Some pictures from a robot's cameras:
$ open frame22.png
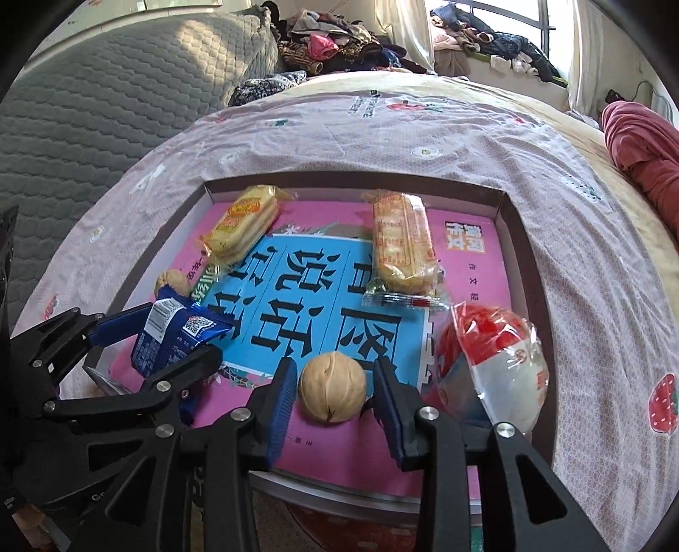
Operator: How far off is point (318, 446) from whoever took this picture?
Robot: Looks like 118 mm.
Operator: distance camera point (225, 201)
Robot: Point (225, 201) sits about 254 mm away.
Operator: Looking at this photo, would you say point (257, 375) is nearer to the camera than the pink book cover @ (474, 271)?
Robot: Yes
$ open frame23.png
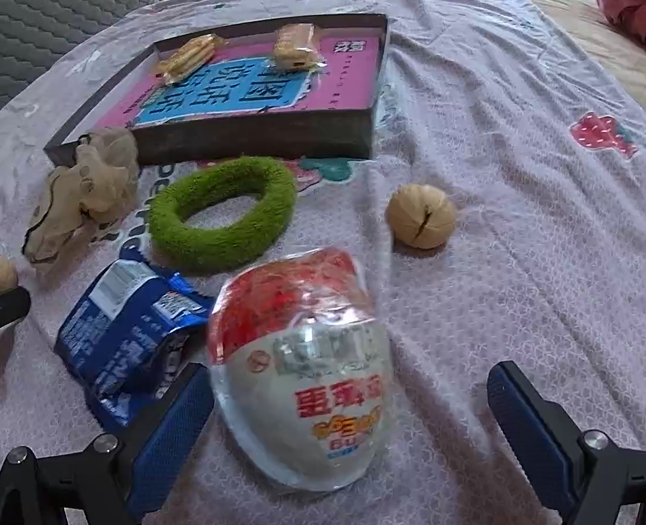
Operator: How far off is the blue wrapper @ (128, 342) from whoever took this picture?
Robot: 119 mm or so.
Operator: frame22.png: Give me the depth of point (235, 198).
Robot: Approximately 249 mm.
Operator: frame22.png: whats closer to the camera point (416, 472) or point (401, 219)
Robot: Closer: point (416, 472)
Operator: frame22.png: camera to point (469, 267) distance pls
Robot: Looks like 168 mm.
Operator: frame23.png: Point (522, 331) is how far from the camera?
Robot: The camera is 124 mm from point (522, 331).
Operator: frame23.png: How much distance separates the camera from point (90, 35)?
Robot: Roughly 684 mm.
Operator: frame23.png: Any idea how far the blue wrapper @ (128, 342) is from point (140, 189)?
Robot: Roughly 149 mm.
